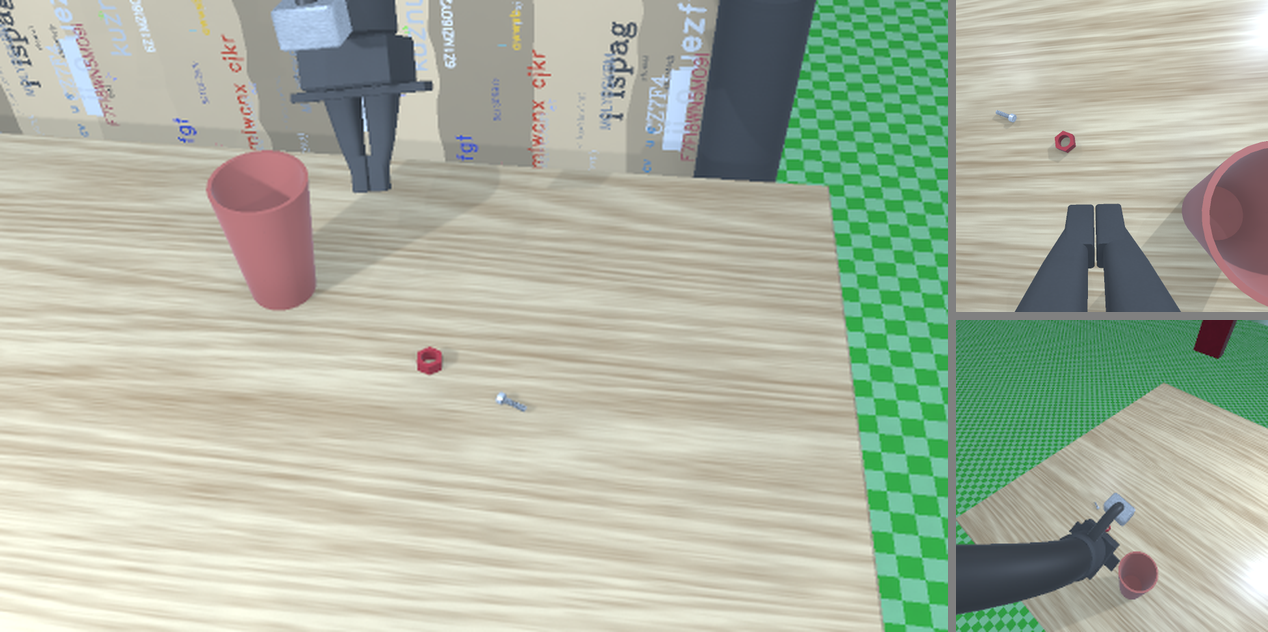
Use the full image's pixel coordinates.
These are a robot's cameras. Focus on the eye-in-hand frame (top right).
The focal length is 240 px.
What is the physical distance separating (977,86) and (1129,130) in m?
0.16

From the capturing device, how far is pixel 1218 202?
19.2cm

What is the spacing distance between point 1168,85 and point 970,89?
0.631 feet

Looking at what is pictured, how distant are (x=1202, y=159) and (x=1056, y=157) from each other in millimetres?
124

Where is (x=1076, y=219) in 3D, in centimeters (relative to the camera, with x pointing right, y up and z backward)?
(-1.4, -2.4, -9.3)

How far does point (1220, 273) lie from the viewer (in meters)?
0.19

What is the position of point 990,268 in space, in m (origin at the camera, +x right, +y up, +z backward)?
(-0.104, -0.096, -0.201)

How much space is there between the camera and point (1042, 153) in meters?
0.22

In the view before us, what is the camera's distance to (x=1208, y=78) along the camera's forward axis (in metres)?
0.22

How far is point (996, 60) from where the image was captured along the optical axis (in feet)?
0.78

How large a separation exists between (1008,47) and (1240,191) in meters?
0.25

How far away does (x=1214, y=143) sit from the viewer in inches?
8.06

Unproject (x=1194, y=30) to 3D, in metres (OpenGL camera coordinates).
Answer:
(0.074, 0.113, -0.225)

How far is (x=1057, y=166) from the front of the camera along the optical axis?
0.21 m

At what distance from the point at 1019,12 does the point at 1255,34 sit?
22.6cm

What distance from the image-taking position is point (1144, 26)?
0.23 meters

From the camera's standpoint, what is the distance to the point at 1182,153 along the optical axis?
20.5cm
